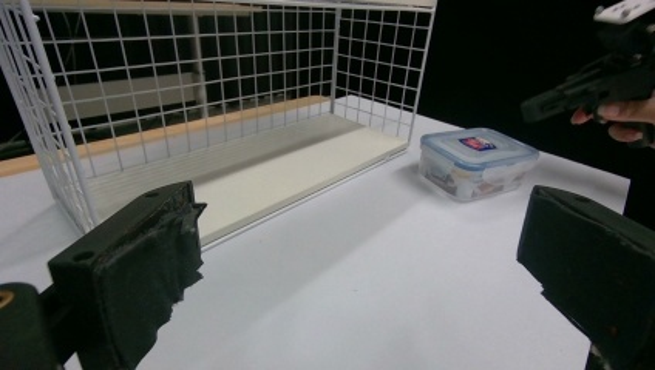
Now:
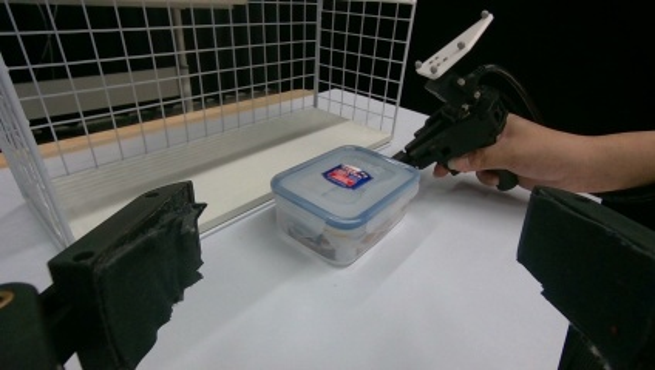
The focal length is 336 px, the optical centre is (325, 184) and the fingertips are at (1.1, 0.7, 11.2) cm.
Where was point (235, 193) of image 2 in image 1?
[254, 197]
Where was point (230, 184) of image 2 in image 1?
[250, 188]
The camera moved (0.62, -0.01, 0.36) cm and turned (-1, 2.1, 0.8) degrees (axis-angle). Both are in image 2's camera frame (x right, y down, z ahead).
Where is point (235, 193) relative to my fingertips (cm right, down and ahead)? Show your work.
Same point in image 1: (254, 197)
Lens distortion: small
Corrected for the turn = (254, 197) rotated by (1, -2.1, -0.8) degrees = (241, 192)
Disparity in x = 241 - 235 = 6 px, too small to triangulate
Estimated depth ≈ 32.4 cm
Right of the camera = (x - centre x) * depth / focal length = (235 - 325) * 32.4 / 336 = -8.7 cm
Down from the camera = (y - centre y) * depth / focal length = (193 - 184) * 32.4 / 336 = 0.9 cm
Offset = (right, down, depth) - fingertips = (-8.7, 0.9, 32.4) - (1.1, 0.7, 11.2) = (-9.8, 0.2, 21.2) cm
Between the fingers? no
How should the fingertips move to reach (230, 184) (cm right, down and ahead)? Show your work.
Same point in image 1: (250, 188)
Lens distortion: small
Corrected for the turn = (250, 188) rotated by (1, -2.1, -0.8) degrees = (237, 183)
Disparity in x = 237 - 230 = 7 px, too small to triangulate
Estimated depth ≈ 33.8 cm
Right of the camera = (x - centre x) * depth / focal length = (230 - 325) * 33.8 / 336 = -9.6 cm
Down from the camera = (y - centre y) * depth / focal length = (184 - 184) * 33.8 / 336 = 0.0 cm
Offset = (right, down, depth) - fingertips = (-9.6, 0.0, 33.8) - (1.1, 0.7, 11.2) = (-10.7, -0.7, 22.6) cm
Between the fingers? no
